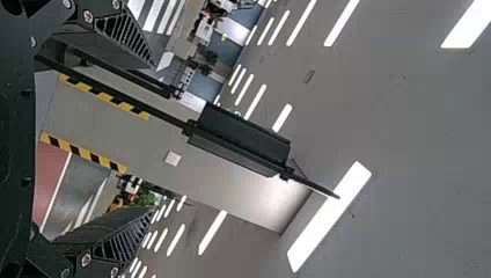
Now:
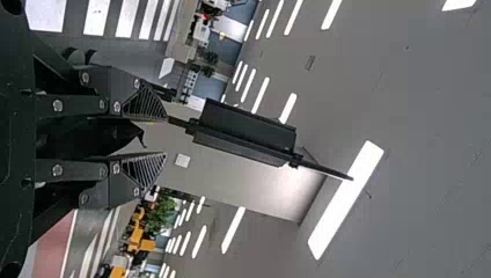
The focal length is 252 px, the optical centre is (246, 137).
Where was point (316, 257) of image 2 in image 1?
[294, 270]
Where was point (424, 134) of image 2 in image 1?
[411, 163]
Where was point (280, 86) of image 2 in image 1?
[277, 95]
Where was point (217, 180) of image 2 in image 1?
[204, 182]
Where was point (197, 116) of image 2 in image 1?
[195, 118]
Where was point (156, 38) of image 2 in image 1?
[160, 31]
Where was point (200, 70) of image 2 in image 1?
[198, 67]
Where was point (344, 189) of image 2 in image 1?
[328, 206]
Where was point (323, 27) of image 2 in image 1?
[326, 44]
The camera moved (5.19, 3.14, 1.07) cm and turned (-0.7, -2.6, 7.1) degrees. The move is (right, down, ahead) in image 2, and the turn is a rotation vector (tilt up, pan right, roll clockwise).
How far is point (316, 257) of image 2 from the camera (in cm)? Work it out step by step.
Match in image 1: (294, 270)
Lens distortion: small
Without the rotation = (294, 270) rotated by (0.7, 2.6, -7.1) degrees = (322, 260)
Parallax in x = 322 - 316 = 6 px, too small to triangulate
Estimated depth ≈ 246.1 cm
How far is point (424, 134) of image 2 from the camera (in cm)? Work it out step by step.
Match in image 1: (411, 163)
Lens distortion: small
Without the rotation = (411, 163) rotated by (0.7, 2.6, -7.1) degrees = (430, 139)
Parallax in x = 430 - 424 = 6 px, too small to triangulate
Estimated depth ≈ 179.4 cm
